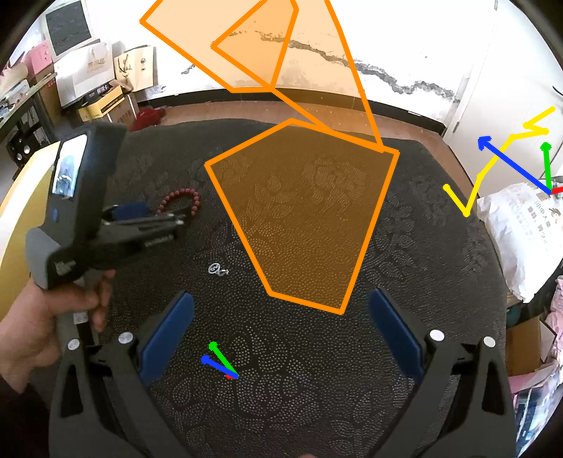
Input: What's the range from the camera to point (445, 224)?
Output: Approx. 0.249 m
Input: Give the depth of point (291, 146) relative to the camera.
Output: Approx. 0.316 m
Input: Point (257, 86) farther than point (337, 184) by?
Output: Approx. 0.947 m
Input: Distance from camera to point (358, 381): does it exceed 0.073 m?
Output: Yes
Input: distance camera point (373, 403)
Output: Approx. 0.136 m
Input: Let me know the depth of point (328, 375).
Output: Approx. 0.155 m
